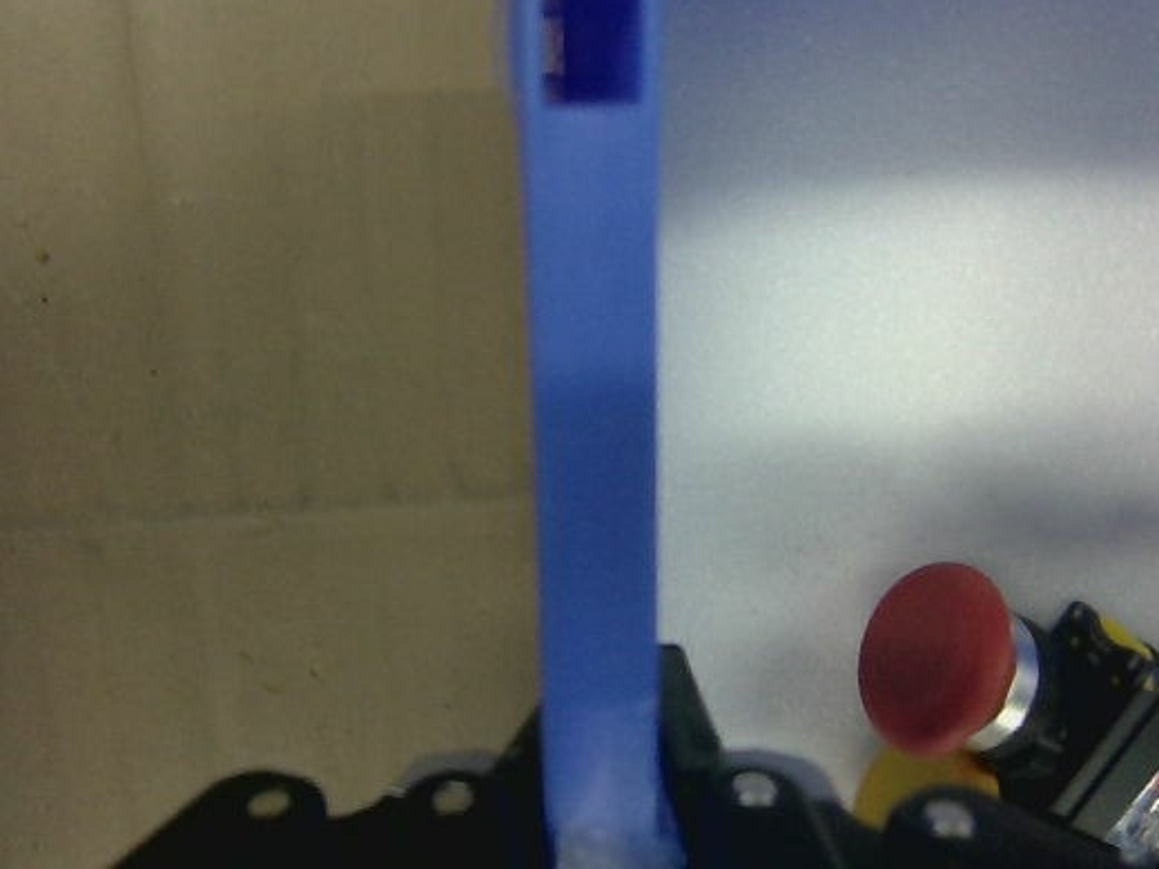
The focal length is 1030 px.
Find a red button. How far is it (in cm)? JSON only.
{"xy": [939, 647], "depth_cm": 28.7}
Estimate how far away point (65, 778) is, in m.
0.299
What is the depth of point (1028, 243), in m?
0.285
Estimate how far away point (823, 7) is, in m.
0.267
